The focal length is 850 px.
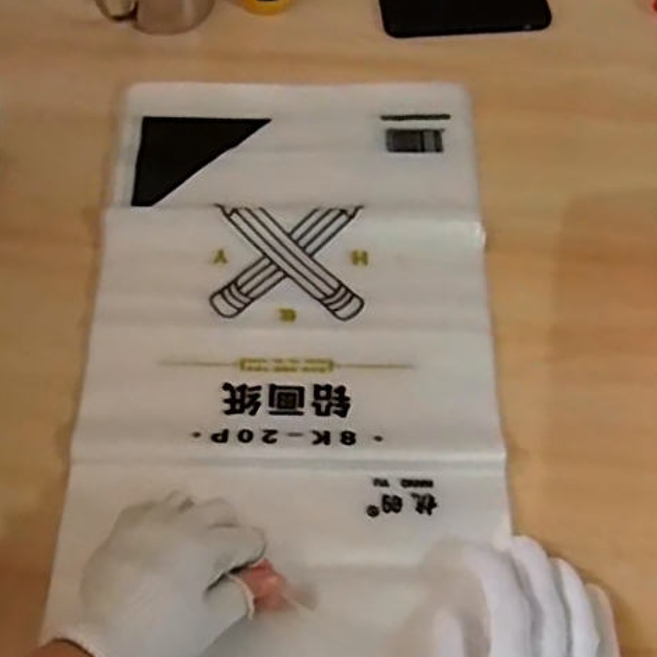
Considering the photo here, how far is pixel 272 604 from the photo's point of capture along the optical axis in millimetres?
509

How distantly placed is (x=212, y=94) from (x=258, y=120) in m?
0.049

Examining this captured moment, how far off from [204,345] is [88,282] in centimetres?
10.1

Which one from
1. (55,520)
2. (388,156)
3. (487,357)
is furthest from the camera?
(388,156)

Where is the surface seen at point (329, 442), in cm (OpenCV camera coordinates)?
(0.0, 7.4, 55.7)

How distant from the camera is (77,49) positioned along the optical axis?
0.737 m

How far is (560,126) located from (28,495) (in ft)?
1.644

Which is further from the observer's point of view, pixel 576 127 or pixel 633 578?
pixel 576 127

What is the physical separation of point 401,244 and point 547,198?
12.6cm

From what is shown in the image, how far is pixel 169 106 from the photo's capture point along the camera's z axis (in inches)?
27.18

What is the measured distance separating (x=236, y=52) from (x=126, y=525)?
1.421ft

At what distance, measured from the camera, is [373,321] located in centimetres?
60.9

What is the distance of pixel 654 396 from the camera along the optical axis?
57.0cm

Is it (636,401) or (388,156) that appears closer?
(636,401)

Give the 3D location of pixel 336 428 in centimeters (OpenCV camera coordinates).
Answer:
(0.5, 6.6, 56.4)

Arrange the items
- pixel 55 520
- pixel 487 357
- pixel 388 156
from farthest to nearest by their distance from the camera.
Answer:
pixel 388 156
pixel 487 357
pixel 55 520

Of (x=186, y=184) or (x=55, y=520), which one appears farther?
(x=186, y=184)

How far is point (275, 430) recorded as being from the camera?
1.835 feet

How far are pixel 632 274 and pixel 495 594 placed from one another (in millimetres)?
262

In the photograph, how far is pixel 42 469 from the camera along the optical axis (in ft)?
1.791

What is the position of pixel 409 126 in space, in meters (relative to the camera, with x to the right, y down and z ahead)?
(0.065, -0.165, 0.694)

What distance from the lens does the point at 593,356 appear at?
59.4 cm

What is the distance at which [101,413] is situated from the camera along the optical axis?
0.564 meters
